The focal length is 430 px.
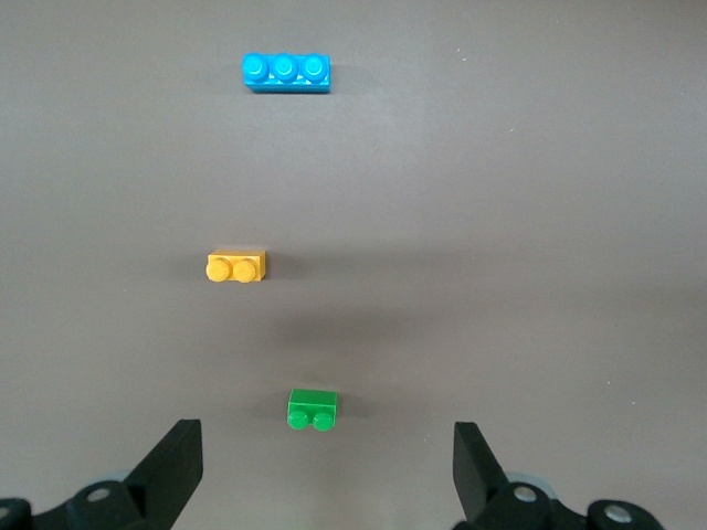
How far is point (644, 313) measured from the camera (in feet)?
1.92

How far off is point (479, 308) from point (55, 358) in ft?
1.89

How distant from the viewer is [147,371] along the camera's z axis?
0.58 meters

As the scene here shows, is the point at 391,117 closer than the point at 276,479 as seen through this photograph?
Yes

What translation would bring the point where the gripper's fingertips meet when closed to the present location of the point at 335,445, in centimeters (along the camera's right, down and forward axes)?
(-2.1, 19.2, 45.4)

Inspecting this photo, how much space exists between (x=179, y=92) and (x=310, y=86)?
16.0cm

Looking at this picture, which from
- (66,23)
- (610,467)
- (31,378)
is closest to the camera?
(66,23)

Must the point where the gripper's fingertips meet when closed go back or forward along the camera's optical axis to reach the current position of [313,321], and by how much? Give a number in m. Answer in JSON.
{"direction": "forward", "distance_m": 0.410}

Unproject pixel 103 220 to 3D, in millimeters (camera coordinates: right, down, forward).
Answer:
(-319, -62, 534)

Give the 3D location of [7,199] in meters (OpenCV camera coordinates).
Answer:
(-0.431, -0.087, 0.523)

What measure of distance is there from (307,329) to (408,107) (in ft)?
1.02

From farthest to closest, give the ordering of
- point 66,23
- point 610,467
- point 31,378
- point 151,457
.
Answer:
1. point 610,467
2. point 31,378
3. point 66,23
4. point 151,457

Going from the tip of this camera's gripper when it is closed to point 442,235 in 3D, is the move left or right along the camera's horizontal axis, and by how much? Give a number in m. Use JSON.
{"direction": "right", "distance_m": 0.121}

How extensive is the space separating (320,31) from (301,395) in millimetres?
458

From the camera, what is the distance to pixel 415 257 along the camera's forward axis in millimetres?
559

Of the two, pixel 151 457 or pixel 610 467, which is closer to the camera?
pixel 151 457

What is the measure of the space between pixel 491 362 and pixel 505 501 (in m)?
0.51

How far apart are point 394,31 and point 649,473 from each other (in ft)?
2.38

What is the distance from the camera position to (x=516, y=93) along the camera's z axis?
517 millimetres

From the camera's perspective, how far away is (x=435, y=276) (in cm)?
56.6

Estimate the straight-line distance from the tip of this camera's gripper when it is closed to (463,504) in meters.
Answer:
0.06

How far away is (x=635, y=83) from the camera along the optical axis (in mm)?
519

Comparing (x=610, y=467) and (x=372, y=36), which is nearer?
(x=372, y=36)

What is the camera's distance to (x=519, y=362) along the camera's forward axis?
597mm

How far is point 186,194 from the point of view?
1.742 feet

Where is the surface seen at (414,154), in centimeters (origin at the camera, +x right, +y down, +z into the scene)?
(7.2, -14.3, 53.0)

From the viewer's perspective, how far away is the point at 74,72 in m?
0.49
